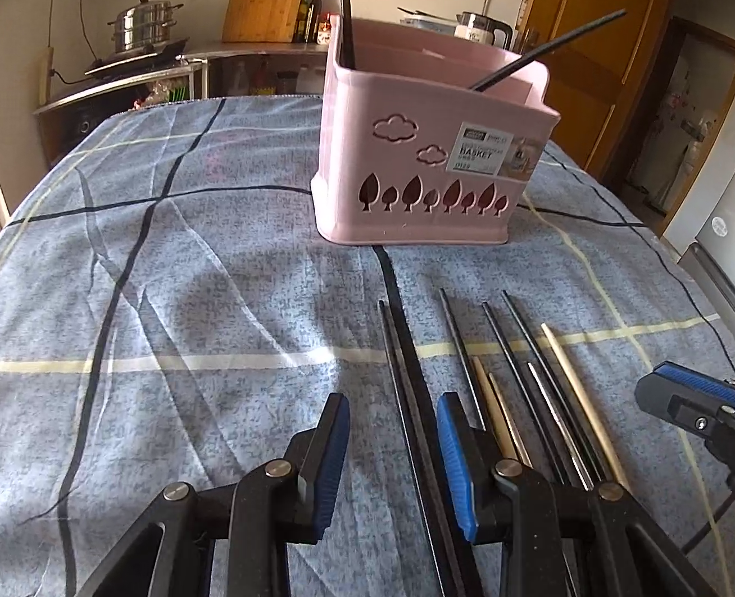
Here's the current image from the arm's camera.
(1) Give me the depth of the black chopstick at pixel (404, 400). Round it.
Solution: ~15 centimetres.
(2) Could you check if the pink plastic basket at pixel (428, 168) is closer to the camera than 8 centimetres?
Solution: Nope.
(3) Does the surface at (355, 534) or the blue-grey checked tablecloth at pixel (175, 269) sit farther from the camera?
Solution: The blue-grey checked tablecloth at pixel (175, 269).
